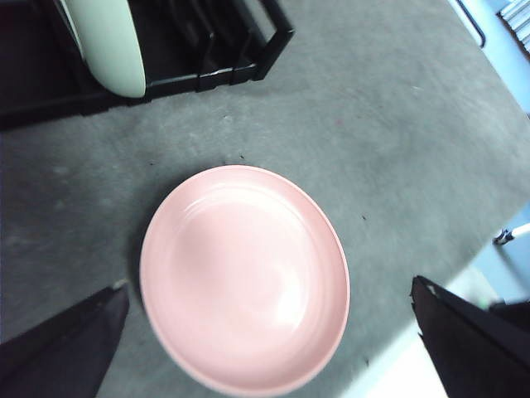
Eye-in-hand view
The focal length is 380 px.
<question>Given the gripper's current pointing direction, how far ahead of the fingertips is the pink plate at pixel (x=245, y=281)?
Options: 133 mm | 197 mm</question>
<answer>197 mm</answer>
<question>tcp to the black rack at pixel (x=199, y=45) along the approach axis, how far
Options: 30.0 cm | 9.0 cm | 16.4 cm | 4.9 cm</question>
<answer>30.0 cm</answer>
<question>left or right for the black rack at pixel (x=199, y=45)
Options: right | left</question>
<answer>left</answer>
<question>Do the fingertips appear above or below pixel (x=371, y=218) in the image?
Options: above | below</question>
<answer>below</answer>
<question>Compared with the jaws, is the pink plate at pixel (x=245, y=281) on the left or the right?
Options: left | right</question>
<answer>left</answer>
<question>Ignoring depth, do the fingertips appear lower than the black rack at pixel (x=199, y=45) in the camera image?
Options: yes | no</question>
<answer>yes</answer>
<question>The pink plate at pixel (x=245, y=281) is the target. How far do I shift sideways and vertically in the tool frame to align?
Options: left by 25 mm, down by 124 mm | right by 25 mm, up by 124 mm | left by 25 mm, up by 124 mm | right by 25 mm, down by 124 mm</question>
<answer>left by 25 mm, down by 124 mm</answer>
